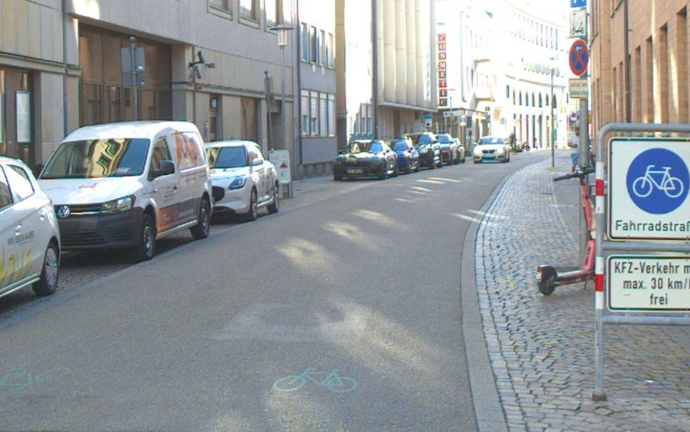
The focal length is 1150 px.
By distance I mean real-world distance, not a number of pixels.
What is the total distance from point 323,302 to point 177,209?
20.4 feet

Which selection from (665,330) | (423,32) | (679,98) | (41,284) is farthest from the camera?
(423,32)

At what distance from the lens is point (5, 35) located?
749 inches

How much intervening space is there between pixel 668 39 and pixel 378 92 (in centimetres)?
3449

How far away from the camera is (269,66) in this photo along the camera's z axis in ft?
125

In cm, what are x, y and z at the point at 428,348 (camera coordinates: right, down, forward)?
(61, 93, 869)

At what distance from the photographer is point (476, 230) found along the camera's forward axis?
732 inches

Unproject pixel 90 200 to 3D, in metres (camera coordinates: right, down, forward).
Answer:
(-3.26, -0.19, 14.62)

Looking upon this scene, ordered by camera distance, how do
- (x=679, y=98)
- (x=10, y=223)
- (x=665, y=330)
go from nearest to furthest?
(x=665, y=330) < (x=10, y=223) < (x=679, y=98)

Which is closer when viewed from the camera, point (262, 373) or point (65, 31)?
point (262, 373)

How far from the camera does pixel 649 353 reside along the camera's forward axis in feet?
28.2

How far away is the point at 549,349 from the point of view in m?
8.60

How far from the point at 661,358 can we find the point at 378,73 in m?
50.4

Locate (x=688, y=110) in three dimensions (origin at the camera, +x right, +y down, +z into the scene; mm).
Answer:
(6230, -1835, 21228)

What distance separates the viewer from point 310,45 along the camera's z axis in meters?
43.8

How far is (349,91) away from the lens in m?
51.5

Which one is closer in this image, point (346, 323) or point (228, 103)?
point (346, 323)

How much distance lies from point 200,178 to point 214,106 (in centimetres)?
1499

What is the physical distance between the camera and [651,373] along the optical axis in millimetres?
7895

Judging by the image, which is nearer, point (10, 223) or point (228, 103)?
point (10, 223)

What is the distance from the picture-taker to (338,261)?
14.0 metres

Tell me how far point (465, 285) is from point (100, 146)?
7867 millimetres

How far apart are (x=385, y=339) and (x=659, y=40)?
670 inches
